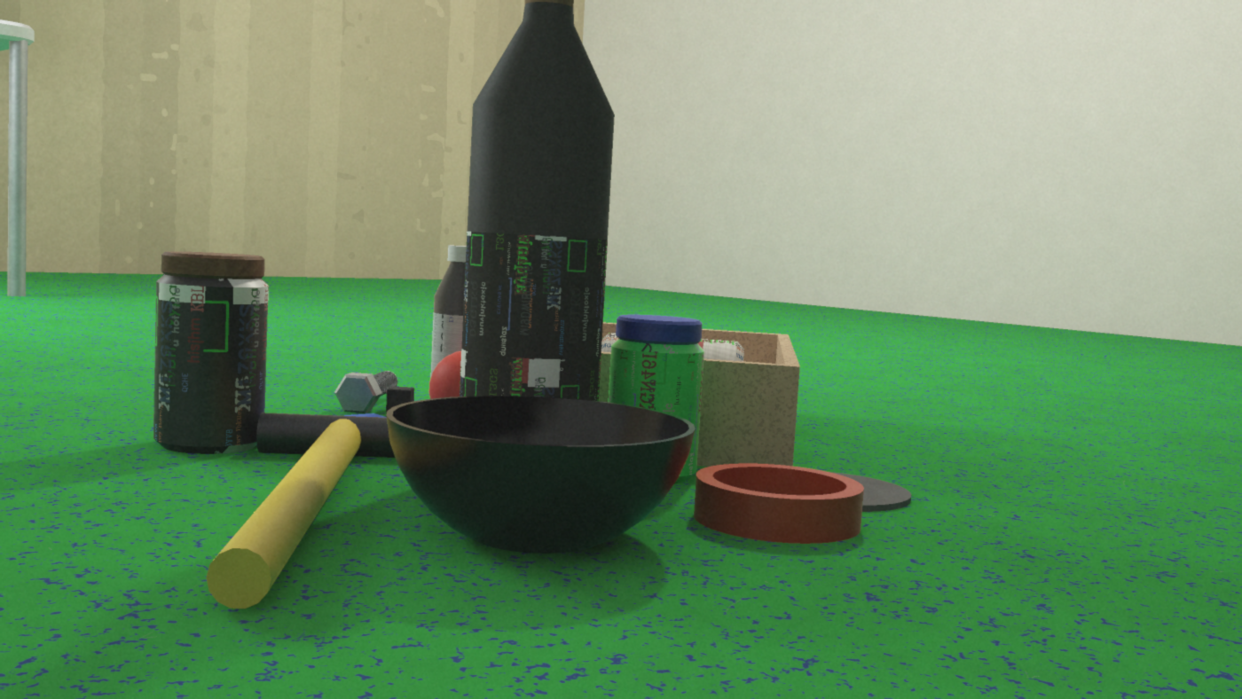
Input: I want to know how far the bowl at [538, 477] is from the camera. (in inches) Just the number.
Output: 20.4
Input: What's the depth to the hammer at [292, 498]? (in inches) Just the number.
Output: 21.4
Input: Determine the distance from point [1115, 305] to the hammer at [292, 498]. (in inches) Just the number.
Output: 102.5
Input: Along the viewing direction, how far away is the block at [398, 396]? (in inches) Just the number.
Output: 37.9
Input: Depth reading at point [572, 462]? (in inches) Just the number.
Output: 20.4
Input: How much distance separates the camera from point [728, 65]? (in inches) Just the number.
Output: 139.4
Input: Say how far point [976, 377] is from point [649, 470]. (in inches) Just the number.
Output: 43.3
